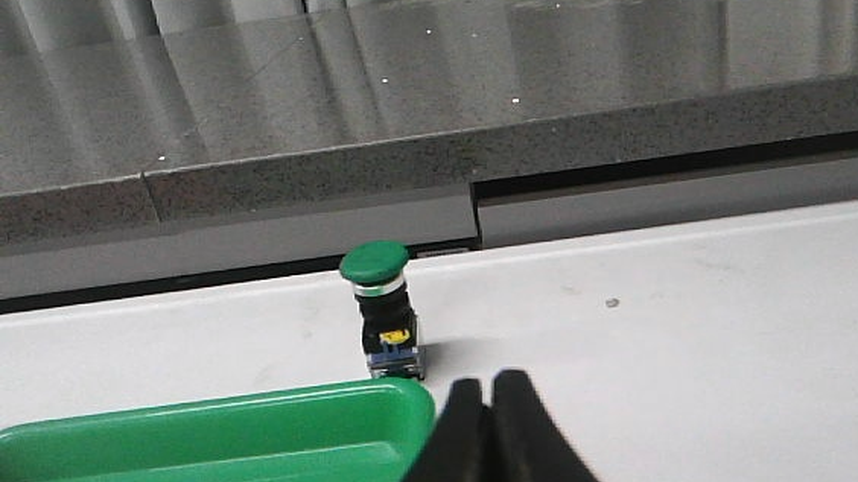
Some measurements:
Query: Along the approach direction, how far must the gripper still advance to reach the green cap?
(A) 40.7 centimeters
(B) 27.4 centimeters
(C) 60.3 centimeters
Result: B
Query: In which lateral direction, left or right, does the green cap sit relative to the gripper?
(A) right
(B) left
Result: B
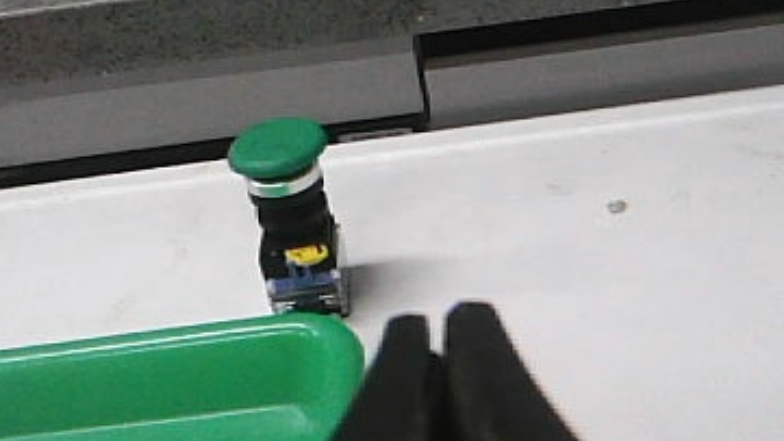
Query: Along the approach direction, how far must the gripper still advance to reach the green cap?
(A) 27.5 centimeters
(B) 55.7 centimeters
Result: A
Query: In which lateral direction, left or right, does the green cap sit relative to the gripper?
(A) right
(B) left
Result: B
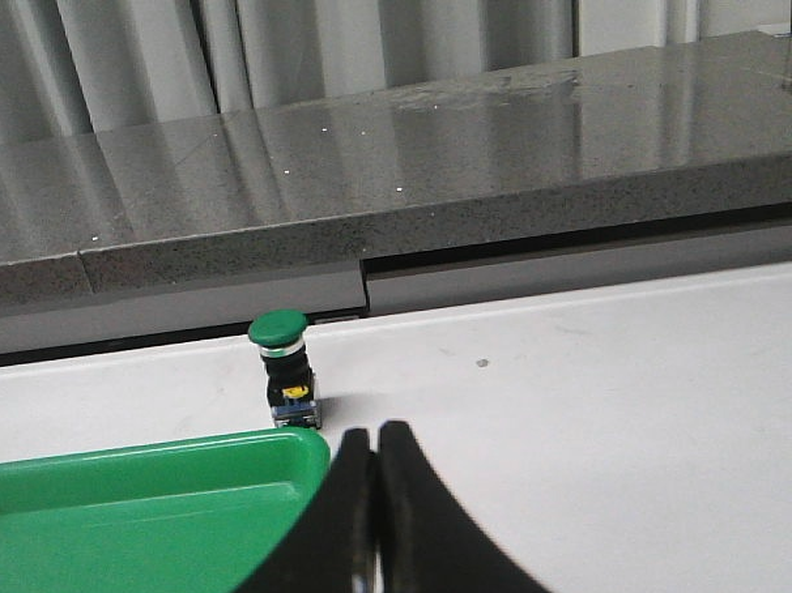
Query: Along the approach direction, how far must the gripper still advance to reach the green cap?
(A) 15.7 centimeters
(B) 5.1 centimeters
(C) 27.7 centimeters
(D) 8.9 centimeters
Result: C
Query: In which lateral direction, left or right, does the green cap sit relative to the gripper?
(A) right
(B) left
Result: B
